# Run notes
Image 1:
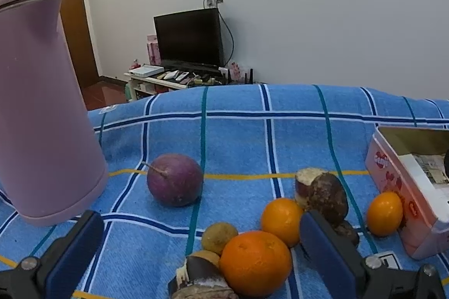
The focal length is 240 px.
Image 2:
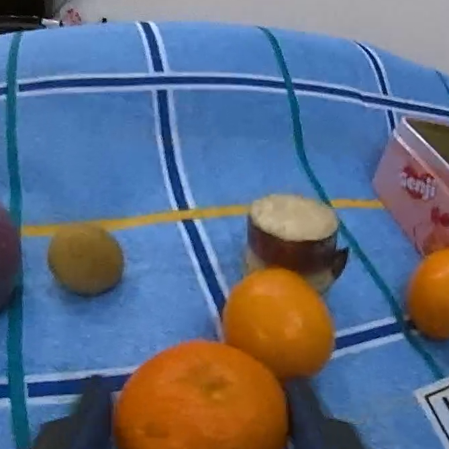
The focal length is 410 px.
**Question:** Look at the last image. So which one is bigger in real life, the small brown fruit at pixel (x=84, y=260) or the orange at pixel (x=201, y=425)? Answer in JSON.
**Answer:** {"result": "orange"}

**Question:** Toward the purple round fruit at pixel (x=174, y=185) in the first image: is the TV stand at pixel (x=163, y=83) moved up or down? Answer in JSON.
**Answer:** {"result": "down"}

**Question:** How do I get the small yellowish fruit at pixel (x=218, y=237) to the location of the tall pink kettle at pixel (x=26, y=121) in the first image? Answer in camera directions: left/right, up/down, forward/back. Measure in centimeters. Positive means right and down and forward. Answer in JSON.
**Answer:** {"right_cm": -16.6, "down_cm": -8.7, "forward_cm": 0.6}

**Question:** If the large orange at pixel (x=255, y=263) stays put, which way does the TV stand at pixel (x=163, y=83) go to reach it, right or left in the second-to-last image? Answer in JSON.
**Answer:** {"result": "right"}

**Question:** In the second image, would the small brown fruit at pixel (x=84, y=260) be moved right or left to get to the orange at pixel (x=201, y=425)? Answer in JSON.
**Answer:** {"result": "right"}

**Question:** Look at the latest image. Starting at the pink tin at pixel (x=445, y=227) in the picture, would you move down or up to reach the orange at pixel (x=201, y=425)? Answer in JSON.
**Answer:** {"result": "down"}

